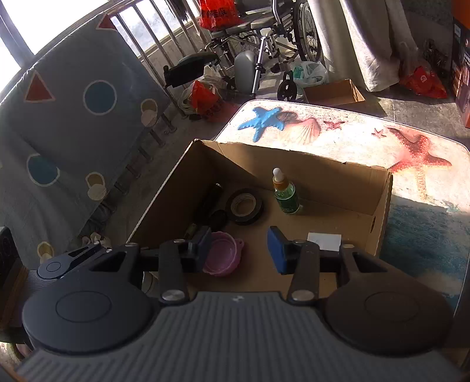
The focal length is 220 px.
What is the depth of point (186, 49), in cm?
152.9
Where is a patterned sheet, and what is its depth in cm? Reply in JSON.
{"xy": [73, 117], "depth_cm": 97.0}
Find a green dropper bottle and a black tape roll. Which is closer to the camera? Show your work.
Green dropper bottle: at (285, 195), depth ≈ 32.0 cm
Black tape roll: at (244, 206), depth ≈ 39.6 cm
Depths: 32.0 < 39.6
Closer to the camera: green dropper bottle
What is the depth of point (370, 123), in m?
0.41
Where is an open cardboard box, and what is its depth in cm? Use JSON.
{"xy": [337, 179], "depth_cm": 27.7}
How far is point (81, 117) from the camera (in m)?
1.01
